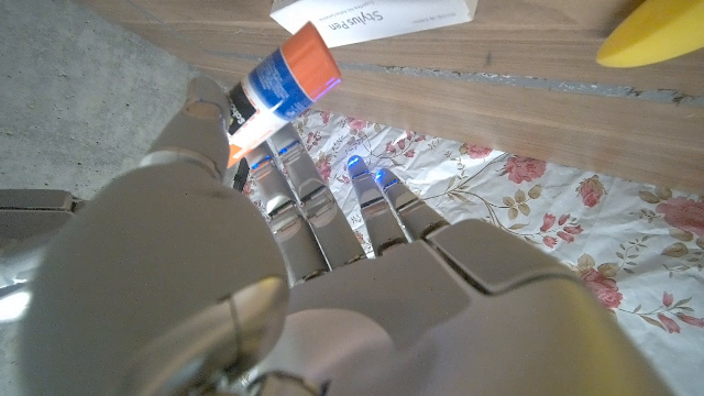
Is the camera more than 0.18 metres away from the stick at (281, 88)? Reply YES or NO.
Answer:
NO
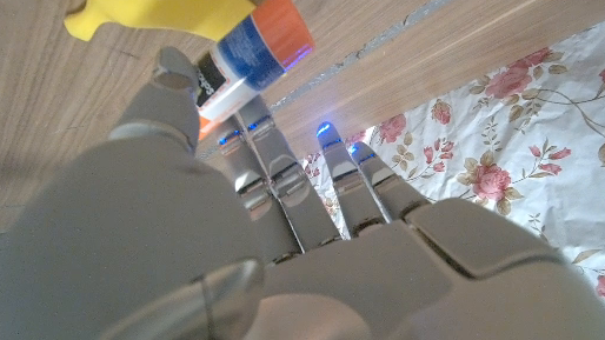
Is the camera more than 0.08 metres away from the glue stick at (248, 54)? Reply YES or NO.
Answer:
YES
